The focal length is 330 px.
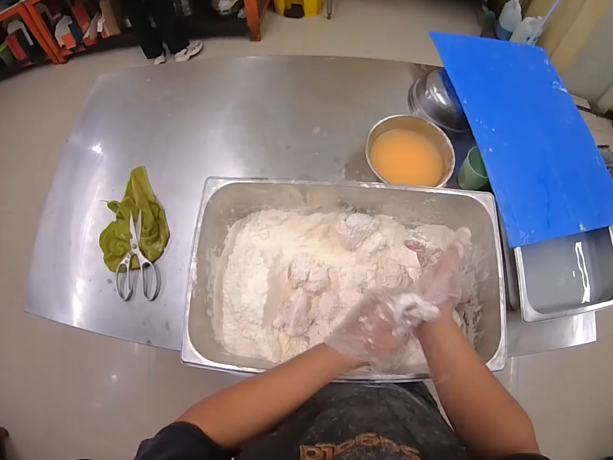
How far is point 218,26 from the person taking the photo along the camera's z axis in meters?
1.96

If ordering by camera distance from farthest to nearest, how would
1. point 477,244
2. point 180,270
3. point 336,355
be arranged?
point 180,270 → point 477,244 → point 336,355

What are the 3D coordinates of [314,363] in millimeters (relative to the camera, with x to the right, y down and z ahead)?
(7, 158, 373)

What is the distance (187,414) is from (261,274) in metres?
0.28

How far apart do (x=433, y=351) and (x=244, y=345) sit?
32.7cm

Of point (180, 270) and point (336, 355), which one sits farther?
point (180, 270)

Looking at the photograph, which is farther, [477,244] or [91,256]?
[91,256]

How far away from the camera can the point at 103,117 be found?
2.730 ft

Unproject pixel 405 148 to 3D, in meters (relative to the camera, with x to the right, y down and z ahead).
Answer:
(0.200, -0.167, 0.644)

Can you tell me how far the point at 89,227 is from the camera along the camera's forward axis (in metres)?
0.70

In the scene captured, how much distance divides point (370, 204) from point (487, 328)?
315mm

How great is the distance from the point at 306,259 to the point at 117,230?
432mm

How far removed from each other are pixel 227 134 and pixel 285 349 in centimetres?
51.7

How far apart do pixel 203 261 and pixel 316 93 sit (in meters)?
0.53

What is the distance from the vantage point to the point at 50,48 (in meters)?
2.12

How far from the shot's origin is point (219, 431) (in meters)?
0.31

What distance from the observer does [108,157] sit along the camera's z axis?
766 millimetres

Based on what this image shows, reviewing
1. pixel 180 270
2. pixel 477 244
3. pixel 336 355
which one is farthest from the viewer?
pixel 180 270

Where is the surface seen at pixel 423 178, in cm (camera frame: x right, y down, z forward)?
(23.6, -10.4, 63.9)

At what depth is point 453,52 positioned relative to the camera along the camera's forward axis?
0.68 metres

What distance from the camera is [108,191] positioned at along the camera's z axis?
2.392ft

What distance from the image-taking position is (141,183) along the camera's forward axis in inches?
28.10
